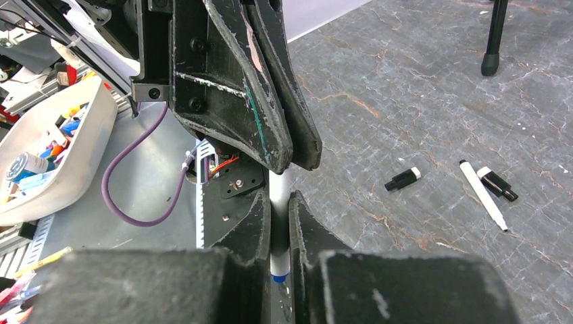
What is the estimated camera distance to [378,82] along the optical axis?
441mm

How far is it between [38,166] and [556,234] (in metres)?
0.81

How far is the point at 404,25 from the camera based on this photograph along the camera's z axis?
0.49m

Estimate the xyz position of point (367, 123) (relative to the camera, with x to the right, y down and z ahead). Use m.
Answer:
(0.115, -0.056, 0.407)

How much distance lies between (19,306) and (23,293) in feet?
0.07

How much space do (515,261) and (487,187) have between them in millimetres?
74

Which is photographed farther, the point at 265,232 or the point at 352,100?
the point at 352,100

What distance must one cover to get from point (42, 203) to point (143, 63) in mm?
534

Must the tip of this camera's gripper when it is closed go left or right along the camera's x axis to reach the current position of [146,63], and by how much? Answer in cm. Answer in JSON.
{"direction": "left", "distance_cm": 7.1}

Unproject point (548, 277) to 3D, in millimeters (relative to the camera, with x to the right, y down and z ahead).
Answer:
(220, 95, 242)

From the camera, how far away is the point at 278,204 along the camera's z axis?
11.9 centimetres

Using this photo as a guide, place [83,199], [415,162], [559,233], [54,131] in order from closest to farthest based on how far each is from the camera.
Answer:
1. [559,233]
2. [415,162]
3. [83,199]
4. [54,131]

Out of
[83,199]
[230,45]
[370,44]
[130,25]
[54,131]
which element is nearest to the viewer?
[230,45]

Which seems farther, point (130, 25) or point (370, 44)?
point (370, 44)

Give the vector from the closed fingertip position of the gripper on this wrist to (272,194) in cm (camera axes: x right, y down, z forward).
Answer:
(-0.4, -0.4, -2.6)

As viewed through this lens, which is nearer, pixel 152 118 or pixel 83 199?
pixel 83 199

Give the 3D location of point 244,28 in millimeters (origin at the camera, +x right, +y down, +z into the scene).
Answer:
(-17, -57, 122)

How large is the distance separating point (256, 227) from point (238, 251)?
0.066 ft

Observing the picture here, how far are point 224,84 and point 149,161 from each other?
48.2 cm

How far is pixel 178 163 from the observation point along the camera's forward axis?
51.8 centimetres

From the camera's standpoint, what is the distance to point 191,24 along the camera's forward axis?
13.9 centimetres

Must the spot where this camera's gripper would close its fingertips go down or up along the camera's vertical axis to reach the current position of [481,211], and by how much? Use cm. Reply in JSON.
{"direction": "down", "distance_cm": 3.2}

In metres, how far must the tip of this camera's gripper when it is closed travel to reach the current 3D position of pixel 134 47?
0.19

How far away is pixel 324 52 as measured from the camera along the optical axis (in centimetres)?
53.9

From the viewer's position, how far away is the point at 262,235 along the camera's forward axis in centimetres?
8.9

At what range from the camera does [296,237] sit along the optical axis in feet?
0.29

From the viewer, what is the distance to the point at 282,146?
111 millimetres
